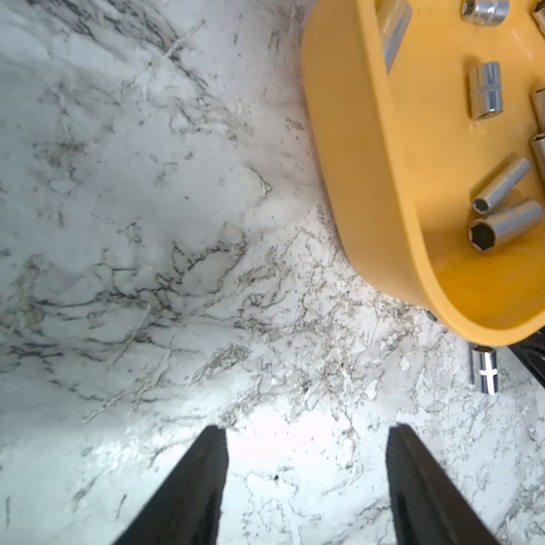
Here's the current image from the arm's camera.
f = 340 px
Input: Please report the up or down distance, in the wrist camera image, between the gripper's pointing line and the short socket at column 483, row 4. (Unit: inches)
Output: That's 4.6 in up, gripper frame.
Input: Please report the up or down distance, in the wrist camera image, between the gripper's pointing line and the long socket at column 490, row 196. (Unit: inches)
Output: That's 1.0 in up, gripper frame.
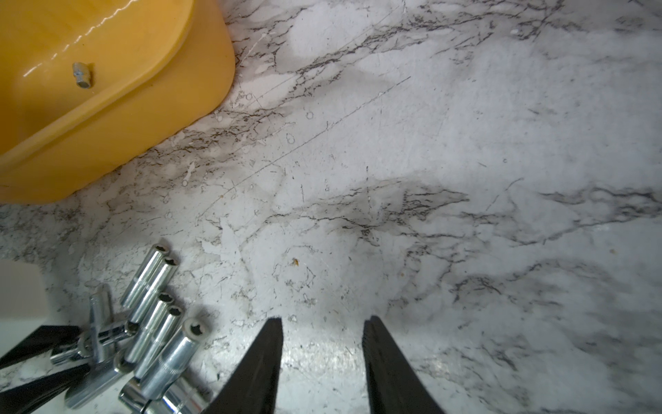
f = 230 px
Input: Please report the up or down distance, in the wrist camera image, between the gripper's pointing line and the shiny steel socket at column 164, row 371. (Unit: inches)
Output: That's 3.0 in down, gripper frame.
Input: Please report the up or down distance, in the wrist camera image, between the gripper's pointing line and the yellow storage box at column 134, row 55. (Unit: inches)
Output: That's 4.1 in up, gripper frame.
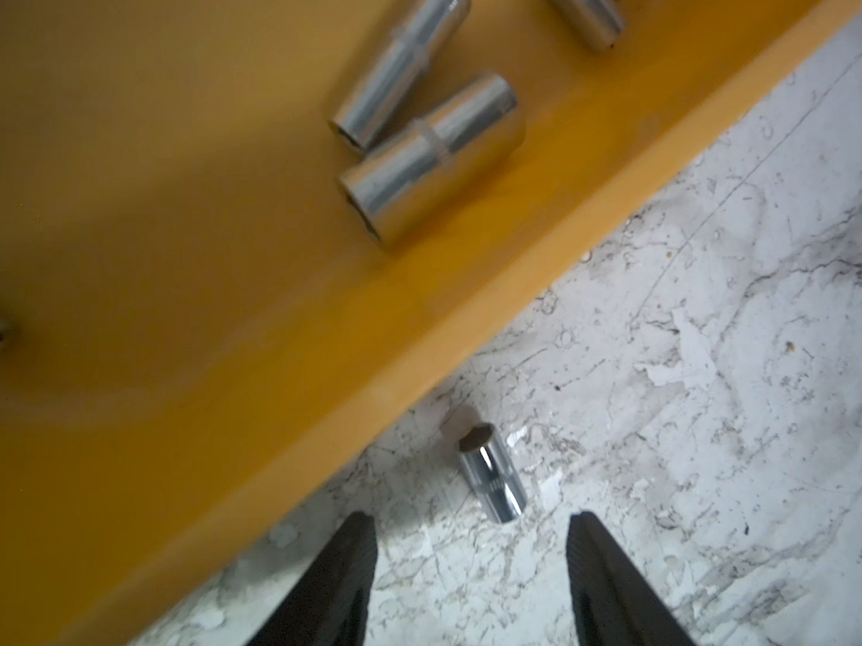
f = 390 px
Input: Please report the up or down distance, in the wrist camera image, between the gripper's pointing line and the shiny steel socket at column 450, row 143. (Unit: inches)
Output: That's 3.1 in up, gripper frame.
